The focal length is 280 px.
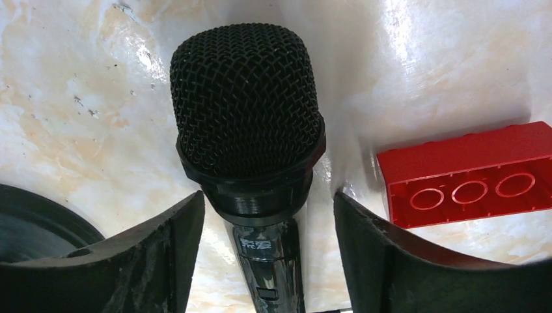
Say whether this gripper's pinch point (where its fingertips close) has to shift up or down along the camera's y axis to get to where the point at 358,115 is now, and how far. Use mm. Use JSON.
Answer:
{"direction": "up", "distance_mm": 38}

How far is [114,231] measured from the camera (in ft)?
0.605

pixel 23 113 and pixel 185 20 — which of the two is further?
pixel 23 113

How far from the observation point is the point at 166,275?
92 millimetres

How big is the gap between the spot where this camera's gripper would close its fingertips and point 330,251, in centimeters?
6.5

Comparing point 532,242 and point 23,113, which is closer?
point 23,113

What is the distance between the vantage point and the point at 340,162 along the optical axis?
135mm

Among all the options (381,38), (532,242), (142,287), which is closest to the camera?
(142,287)

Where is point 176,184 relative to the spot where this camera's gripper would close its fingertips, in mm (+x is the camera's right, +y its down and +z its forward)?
(-50, -6, 3)

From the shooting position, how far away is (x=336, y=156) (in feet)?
0.436

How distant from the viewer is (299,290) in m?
0.150

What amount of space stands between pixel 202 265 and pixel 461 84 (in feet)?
0.624

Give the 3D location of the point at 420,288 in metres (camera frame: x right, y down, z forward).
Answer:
(0.031, 0.028, 0.061)

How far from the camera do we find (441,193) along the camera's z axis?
113 millimetres

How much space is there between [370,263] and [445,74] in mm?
75

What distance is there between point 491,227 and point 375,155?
90mm

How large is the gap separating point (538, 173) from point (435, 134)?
38mm

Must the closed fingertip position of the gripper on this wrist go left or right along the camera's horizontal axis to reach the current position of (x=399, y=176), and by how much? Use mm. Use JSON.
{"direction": "right", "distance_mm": 53}

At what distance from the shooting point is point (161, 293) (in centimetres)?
8.9

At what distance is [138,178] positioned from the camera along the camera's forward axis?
0.494 ft

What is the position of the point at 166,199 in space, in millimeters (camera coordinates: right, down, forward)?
(-63, 24, 160)

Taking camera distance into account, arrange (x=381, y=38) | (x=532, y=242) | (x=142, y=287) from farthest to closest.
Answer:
1. (x=532, y=242)
2. (x=381, y=38)
3. (x=142, y=287)

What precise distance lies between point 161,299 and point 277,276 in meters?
0.056

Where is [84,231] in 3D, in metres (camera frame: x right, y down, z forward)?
(-0.121, 0.046, 0.175)

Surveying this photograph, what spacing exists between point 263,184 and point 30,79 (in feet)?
0.375

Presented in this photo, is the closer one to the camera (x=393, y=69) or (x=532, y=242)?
(x=393, y=69)

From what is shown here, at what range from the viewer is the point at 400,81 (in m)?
0.108
